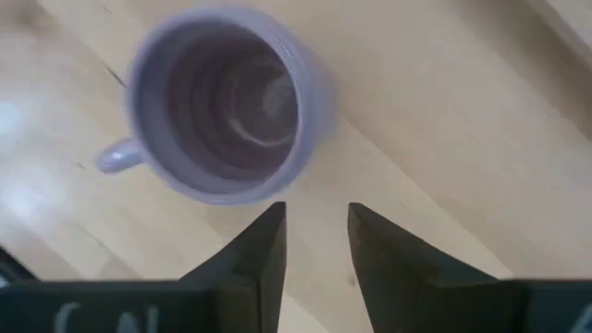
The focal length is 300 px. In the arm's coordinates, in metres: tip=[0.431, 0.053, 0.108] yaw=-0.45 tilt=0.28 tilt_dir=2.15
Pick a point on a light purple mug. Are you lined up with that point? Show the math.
Light purple mug: pixel (231, 98)
Going straight down, the gripper lands at: (347, 158)
Error right in the image: about -0.074 m
Error up in the image: about 0.043 m
Image right, in the arm's axes = (cos(yaw), sin(yaw)) = (cos(-0.45), sin(-0.45)) = (0.900, -0.435)
Image up, in the arm's axes = (-sin(yaw), cos(yaw)) = (0.435, 0.900)
Move = error right * image right + error up * image up = -0.074 * (0.900, -0.435) + 0.043 * (0.435, 0.900) = (-0.048, 0.071) m
New position = tip + move = (0.431, 0.053) + (-0.048, 0.071) = (0.383, 0.124) m
Distance to move = sqrt((-0.048)^2 + 0.071^2) = 0.086 m
Lined up (within 0.02 m)? 0.086 >= 0.02, so no
